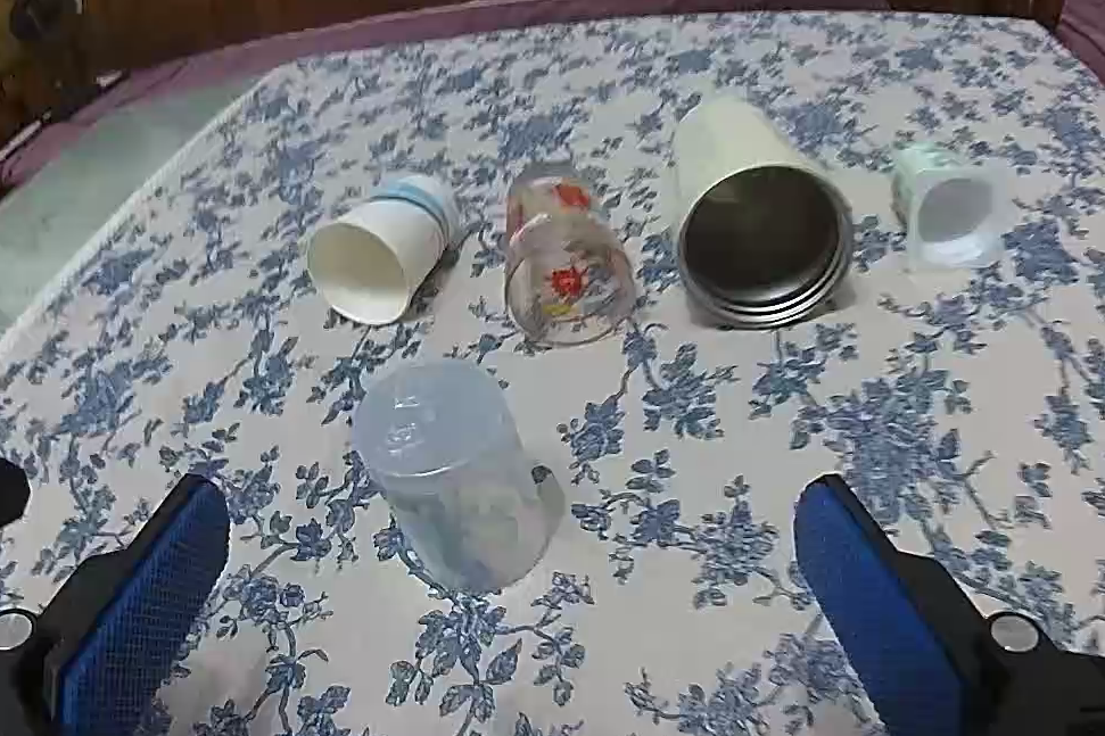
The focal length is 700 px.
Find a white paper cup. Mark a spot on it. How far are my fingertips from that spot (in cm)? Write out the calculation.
Where the fingertips would meet: at (517, 482), depth: about 12.9 cm
White paper cup: at (373, 258), depth: about 39.2 cm
Ahead = object depth - fingertip depth = 39.2 - 12.9 = 26.3 cm
Right of the fingertips: about -7.9 cm
Down from the fingertips: about -5.4 cm
Straight-line distance = sqrt(ahead^2 + right^2 + down^2) = sqrt(26.3^2 + (-7.9)^2 + (-5.4)^2) = 28.0 cm
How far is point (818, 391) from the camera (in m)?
0.305
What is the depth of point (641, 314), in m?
0.375
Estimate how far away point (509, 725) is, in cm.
21.4
